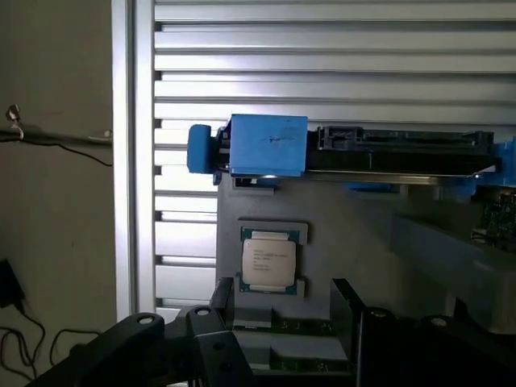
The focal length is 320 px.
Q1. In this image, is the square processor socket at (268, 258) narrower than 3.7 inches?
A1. yes

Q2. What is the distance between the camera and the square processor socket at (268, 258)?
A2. About 9.9 inches from the camera.

